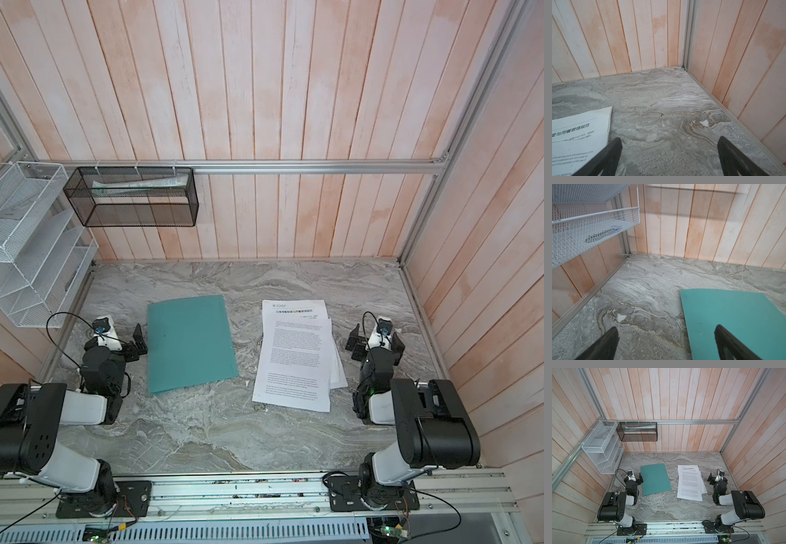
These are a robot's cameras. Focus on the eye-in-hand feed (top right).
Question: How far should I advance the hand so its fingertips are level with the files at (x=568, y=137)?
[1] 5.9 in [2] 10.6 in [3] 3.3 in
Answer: [3] 3.3 in

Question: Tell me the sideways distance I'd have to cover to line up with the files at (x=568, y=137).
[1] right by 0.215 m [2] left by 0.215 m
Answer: [2] left by 0.215 m

